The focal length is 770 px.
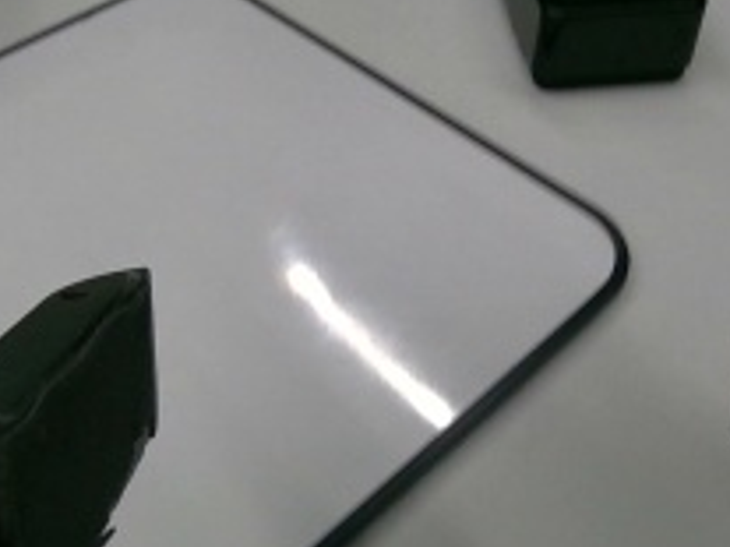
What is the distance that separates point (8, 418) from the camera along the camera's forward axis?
6.4cm

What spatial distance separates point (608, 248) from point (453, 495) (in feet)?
0.245

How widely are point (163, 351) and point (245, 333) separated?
19 millimetres

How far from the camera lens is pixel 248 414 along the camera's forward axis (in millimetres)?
168

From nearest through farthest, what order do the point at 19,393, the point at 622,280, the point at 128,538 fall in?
the point at 19,393 → the point at 128,538 → the point at 622,280

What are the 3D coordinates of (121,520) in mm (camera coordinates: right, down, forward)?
(-49, 50, 155)

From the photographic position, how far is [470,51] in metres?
0.249

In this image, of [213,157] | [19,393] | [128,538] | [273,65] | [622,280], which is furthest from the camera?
[273,65]

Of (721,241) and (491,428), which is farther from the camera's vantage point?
(721,241)

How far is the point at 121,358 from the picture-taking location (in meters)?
0.083

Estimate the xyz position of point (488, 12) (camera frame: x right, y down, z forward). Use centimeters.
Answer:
(4.3, -9.0, 26.1)

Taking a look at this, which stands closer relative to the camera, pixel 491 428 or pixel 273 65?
pixel 491 428

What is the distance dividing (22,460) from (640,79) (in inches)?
8.49

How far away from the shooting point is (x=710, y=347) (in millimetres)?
174

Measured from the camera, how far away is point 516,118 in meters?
0.227

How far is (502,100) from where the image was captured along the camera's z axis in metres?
0.232

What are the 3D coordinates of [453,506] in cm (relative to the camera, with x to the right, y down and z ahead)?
(1.8, 4.7, 15.6)

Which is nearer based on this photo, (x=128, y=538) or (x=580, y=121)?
(x=128, y=538)

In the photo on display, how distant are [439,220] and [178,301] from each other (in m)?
0.069

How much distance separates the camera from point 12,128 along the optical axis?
23.4cm

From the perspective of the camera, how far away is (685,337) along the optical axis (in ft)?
0.579

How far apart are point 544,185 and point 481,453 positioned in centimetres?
8.0

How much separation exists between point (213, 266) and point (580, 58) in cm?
12.4
